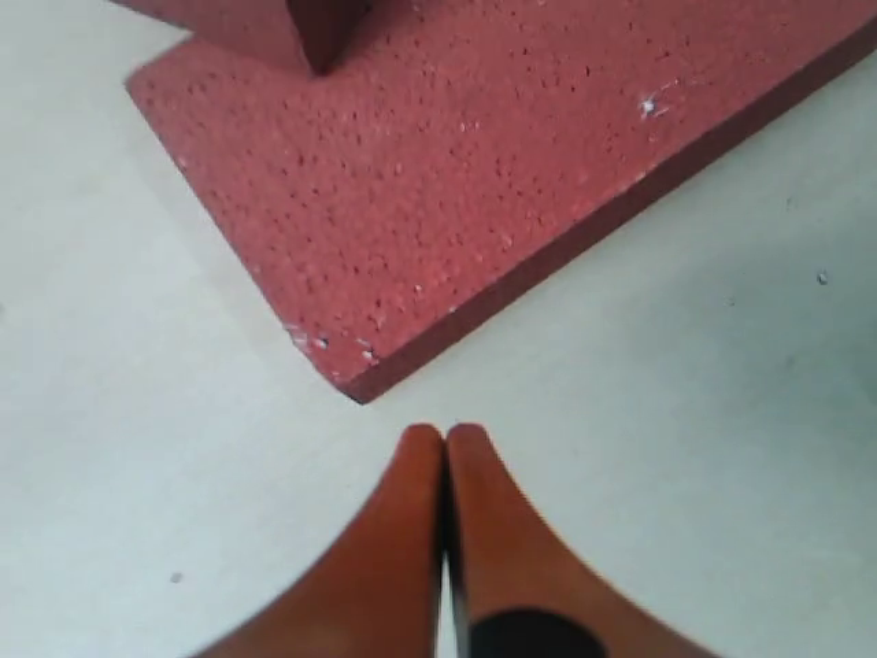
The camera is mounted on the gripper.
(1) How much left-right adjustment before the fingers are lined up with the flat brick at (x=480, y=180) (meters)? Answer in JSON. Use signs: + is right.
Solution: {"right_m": 0.010}
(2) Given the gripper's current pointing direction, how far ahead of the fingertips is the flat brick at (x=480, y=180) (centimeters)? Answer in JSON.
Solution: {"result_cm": 8.5}
